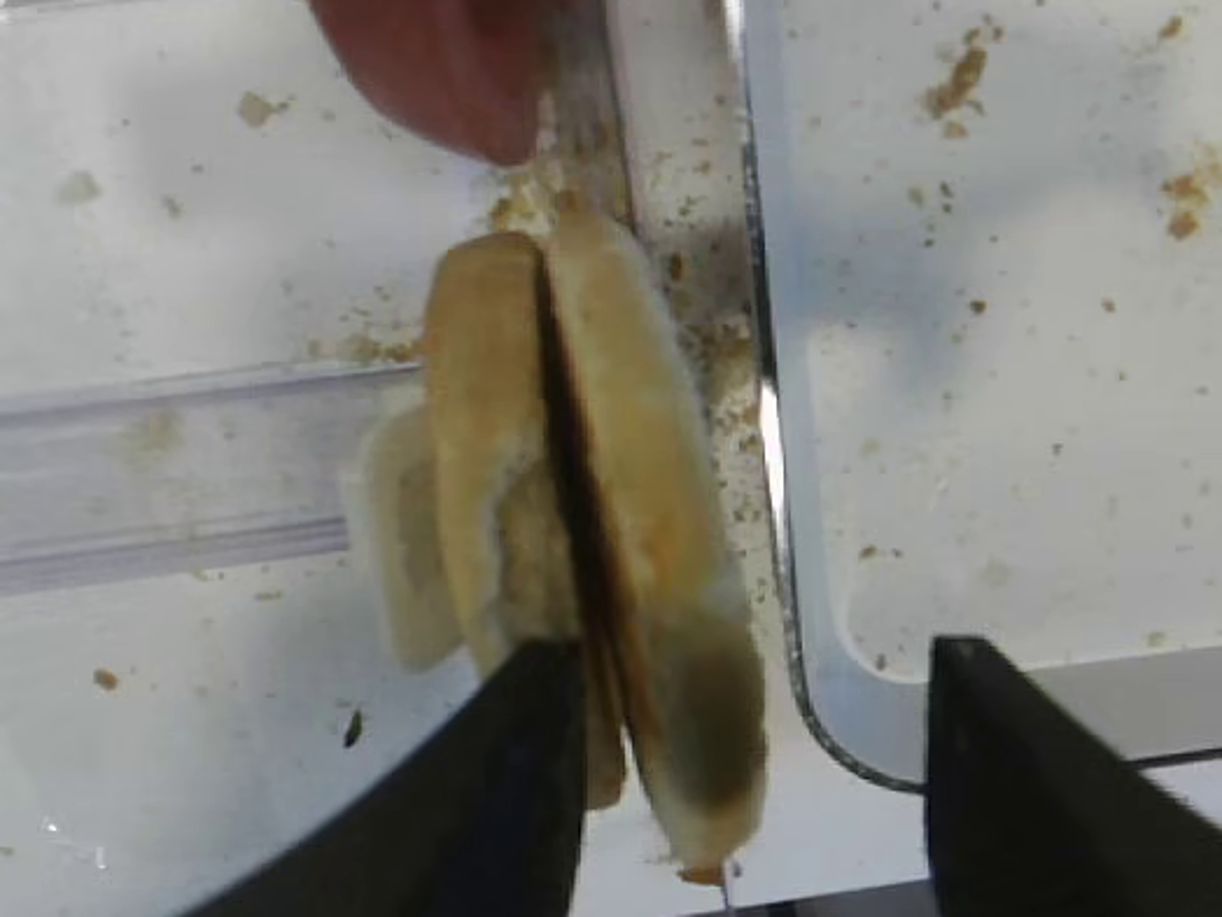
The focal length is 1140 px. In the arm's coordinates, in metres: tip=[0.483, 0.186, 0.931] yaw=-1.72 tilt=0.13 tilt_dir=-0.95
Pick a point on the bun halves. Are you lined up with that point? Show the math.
Bun halves: pixel (651, 500)
Spot straight below the gripper: (752, 693)
Gap right in the picture: about -0.010 m
Gap up in the picture: about 0.023 m
Picture right, in the arm's axes = (cos(yaw), sin(yaw)) = (cos(-1.72), sin(-1.72)) = (-0.149, -0.989)
Picture up, in the arm's axes = (-sin(yaw), cos(yaw)) = (0.989, -0.149)
Move = gap right * picture right + gap up * picture up = -0.010 * (-0.149, -0.989) + 0.023 * (0.989, -0.149) = (0.024, 0.006) m
Goal = tip + move = (0.483, 0.186) + (0.024, 0.006) = (0.507, 0.192) m
Length of the move = sqrt(0.024^2 + 0.006^2) = 0.025 m
Lined up (within 0.02 m)? 0.025 >= 0.02, so no
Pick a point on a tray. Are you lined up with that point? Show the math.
Tray: pixel (782, 558)
Spot straight below the gripper: (752, 693)
Gap right in the picture: about 0.015 m
Gap up in the picture: about -0.016 m (as if seen from straight overhead; perspective puts the point's pixel above the landing spot)
Picture right, in the arm's axes = (cos(yaw), sin(yaw)) = (cos(-1.72), sin(-1.72)) = (-0.149, -0.989)
Picture up, in the arm's axes = (-sin(yaw), cos(yaw)) = (0.989, -0.149)
Move = gap right * picture right + gap up * picture up = 0.015 * (-0.149, -0.989) + (-0.016) * (0.989, -0.149) = (-0.018, -0.012) m
Goal = tip + move = (0.483, 0.186) + (-0.018, -0.012) = (0.465, 0.174) m
Length of the move = sqrt((-0.018)^2 + (-0.012)^2) = 0.022 m
Lined up (within 0.02 m)? 0.022 >= 0.02, so no
